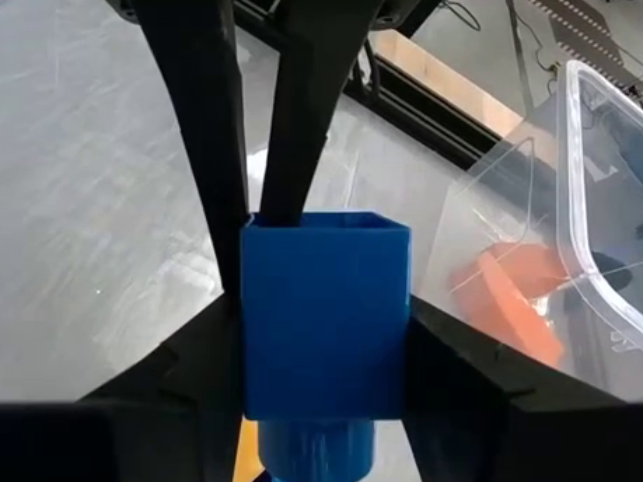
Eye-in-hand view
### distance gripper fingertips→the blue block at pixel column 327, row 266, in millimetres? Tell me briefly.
The blue block at pixel column 327, row 266 is located 27mm from the end effector's fingertips.

